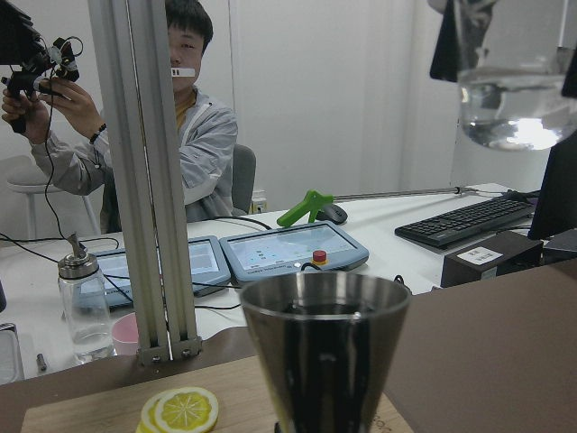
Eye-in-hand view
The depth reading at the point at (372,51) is 253.0cm.
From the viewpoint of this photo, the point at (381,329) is 10.0cm away.
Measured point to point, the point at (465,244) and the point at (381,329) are 101.1cm apart.
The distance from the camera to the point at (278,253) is 93.1cm.
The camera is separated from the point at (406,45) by 224.8cm.
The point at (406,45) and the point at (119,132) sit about 219.3cm from each other.
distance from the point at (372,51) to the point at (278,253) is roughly 200.2cm
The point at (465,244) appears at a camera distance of 102.4cm.
